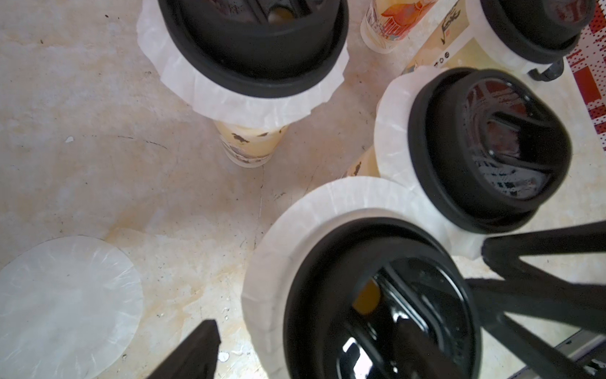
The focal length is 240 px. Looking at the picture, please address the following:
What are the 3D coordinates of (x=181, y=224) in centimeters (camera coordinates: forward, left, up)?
(25.2, 12.5, -3.4)

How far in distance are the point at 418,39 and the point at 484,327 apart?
1.306 ft

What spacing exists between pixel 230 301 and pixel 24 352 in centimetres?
16.6

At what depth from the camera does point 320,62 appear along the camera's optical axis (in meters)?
0.118

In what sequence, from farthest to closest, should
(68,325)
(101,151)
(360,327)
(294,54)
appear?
(101,151) → (68,325) → (294,54) → (360,327)

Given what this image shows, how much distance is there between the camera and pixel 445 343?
3.75 inches

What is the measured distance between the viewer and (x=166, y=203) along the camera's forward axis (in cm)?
25.2

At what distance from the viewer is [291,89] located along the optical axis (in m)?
0.116

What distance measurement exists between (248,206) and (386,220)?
191mm

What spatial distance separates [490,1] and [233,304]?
314 millimetres

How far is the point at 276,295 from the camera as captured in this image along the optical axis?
96 millimetres

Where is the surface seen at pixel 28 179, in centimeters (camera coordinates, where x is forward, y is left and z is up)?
(22.8, 25.4, 0.9)

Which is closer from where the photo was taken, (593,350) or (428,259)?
(428,259)

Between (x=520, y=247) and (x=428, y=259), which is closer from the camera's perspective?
(x=428, y=259)

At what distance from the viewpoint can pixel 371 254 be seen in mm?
92

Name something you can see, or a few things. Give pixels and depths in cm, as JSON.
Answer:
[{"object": "loose leak-proof paper", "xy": [62, 314], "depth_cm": 21.4}]

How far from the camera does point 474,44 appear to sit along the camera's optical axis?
18.8cm

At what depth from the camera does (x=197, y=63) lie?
0.106 m
